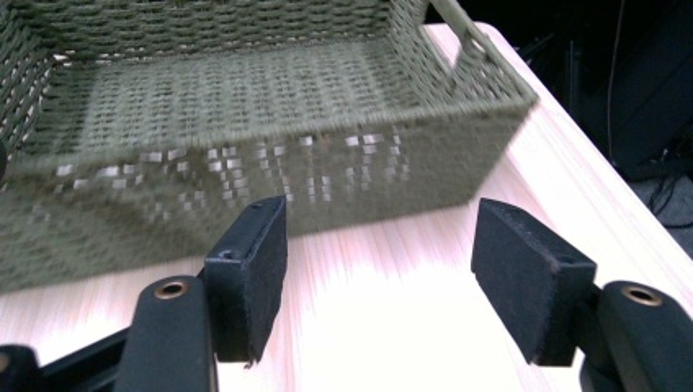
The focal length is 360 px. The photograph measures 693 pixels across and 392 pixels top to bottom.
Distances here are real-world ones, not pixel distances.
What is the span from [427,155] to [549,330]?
6.71 inches

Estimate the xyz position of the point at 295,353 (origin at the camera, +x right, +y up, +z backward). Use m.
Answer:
(-0.034, -0.104, -0.234)

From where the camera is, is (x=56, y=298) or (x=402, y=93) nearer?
(x=56, y=298)

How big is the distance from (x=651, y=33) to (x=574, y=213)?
3.676 feet

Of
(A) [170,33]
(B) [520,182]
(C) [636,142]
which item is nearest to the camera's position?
(B) [520,182]

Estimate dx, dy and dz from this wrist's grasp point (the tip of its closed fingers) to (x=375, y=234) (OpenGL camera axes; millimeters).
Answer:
(15, -25, -177)

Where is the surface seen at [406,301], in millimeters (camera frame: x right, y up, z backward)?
(44, -77, -259)

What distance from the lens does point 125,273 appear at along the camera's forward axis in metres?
0.26

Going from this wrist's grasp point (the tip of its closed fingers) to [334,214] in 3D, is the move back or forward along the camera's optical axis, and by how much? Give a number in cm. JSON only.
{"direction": "forward", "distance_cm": 15.6}

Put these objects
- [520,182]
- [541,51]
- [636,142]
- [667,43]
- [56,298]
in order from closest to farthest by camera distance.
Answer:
[56,298]
[520,182]
[667,43]
[636,142]
[541,51]

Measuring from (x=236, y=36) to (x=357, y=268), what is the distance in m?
0.30

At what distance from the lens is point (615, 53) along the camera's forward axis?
1147 millimetres

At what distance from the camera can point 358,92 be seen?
1.268 ft

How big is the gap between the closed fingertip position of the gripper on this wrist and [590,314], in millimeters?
61

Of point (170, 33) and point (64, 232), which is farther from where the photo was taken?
point (170, 33)

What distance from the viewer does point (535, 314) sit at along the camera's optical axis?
0.245 feet

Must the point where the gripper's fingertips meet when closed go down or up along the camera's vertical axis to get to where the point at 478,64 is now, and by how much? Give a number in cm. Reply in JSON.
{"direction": "up", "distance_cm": 10.5}

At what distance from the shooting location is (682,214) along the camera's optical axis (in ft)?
3.85

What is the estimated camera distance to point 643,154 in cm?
112.6

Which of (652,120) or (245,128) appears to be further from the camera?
(652,120)

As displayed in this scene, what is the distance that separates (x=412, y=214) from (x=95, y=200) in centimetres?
22.2

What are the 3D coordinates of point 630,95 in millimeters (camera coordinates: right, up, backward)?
(910, 321, -1129)

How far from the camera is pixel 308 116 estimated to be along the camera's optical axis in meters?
0.36

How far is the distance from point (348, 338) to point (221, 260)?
7.79 inches

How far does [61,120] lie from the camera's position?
336 mm

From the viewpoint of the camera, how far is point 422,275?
27.2 cm

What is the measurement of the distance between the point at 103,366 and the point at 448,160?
0.724ft
